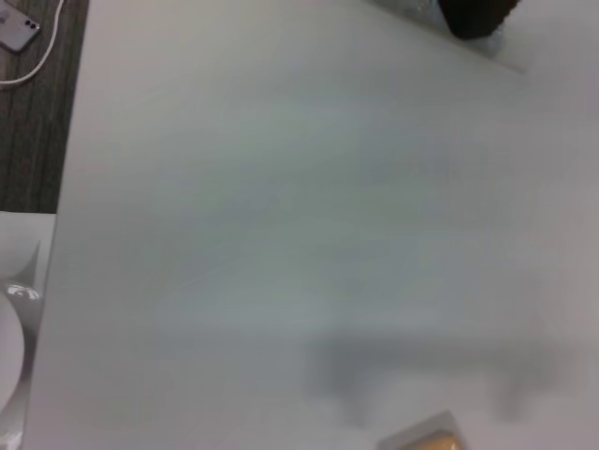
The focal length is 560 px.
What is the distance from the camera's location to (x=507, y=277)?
243 mm

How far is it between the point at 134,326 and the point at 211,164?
0.255 feet

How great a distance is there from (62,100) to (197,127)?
0.661 m

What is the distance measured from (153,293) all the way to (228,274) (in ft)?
0.107

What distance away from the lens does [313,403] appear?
0.753 feet

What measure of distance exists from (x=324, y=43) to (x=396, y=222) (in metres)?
0.094

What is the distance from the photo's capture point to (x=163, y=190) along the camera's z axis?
25.3 centimetres

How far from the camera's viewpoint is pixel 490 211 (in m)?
0.250

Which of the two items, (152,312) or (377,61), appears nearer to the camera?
(152,312)

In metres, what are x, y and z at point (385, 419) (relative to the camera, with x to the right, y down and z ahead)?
(0.032, 0.077, 0.228)

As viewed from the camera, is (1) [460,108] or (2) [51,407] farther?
(1) [460,108]

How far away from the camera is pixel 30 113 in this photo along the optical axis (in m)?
0.831

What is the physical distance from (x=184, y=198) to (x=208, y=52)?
0.238ft

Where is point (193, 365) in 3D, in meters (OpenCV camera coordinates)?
(-0.046, 0.057, 0.233)

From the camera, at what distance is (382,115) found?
262 mm

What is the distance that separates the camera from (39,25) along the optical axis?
87.7 cm

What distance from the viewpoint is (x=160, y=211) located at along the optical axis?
0.822ft

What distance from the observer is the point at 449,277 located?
0.797 feet

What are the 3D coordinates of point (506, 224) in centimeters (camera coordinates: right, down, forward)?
(8.8, -0.1, 24.9)

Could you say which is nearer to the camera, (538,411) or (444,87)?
(538,411)

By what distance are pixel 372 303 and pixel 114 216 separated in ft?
0.388
